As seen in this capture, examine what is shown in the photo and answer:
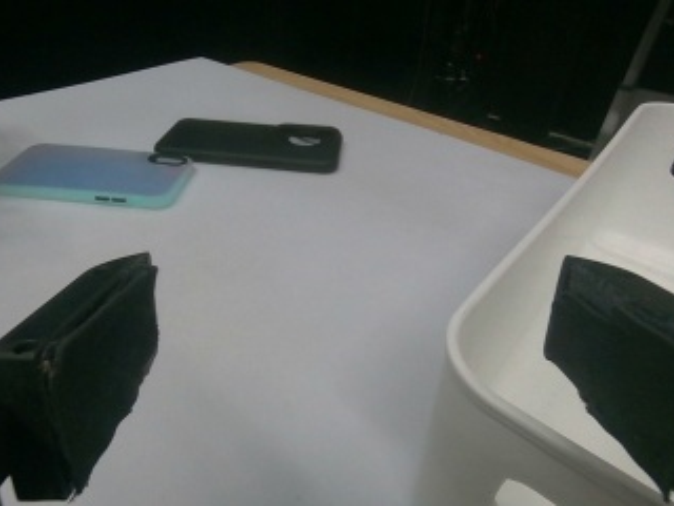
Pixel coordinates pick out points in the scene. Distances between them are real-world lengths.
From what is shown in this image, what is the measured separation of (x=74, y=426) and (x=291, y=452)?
5.69 inches

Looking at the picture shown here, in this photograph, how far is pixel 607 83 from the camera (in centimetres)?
154.3

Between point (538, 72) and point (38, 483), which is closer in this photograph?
point (38, 483)

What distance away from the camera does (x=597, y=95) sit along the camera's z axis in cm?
157.3

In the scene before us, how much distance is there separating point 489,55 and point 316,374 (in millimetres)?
2004

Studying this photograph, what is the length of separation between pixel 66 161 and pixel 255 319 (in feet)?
0.79

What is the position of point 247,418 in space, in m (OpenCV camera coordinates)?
(-0.040, 0.073, 0.201)

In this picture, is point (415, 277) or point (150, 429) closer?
point (150, 429)

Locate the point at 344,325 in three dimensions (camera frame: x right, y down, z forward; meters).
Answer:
(0.004, 0.040, 0.250)

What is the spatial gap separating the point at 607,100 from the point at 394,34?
739mm

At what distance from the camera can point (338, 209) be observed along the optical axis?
347mm

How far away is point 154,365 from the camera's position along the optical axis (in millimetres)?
219

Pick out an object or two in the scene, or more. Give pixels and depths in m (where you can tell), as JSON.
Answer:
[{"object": "black case", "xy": [249, 144], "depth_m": 0.407}, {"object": "white bin", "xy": [529, 329]}, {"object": "iridescent case", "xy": [91, 176], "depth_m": 0.347}]

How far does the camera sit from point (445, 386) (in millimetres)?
120

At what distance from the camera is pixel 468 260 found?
0.31 meters

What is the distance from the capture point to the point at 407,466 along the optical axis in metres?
0.19

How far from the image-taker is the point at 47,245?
11.31 inches

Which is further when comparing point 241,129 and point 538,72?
point 538,72
